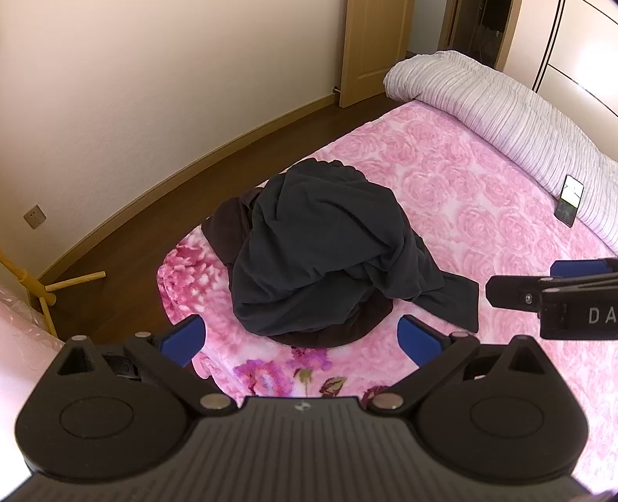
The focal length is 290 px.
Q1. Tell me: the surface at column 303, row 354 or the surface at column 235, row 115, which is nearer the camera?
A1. surface at column 303, row 354

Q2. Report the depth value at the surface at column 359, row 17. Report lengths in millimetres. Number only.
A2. 1239

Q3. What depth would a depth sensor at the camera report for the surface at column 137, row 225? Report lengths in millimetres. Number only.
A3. 1152

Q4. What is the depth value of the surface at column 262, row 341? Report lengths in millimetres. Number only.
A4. 433

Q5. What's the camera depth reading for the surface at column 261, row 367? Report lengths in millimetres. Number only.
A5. 416

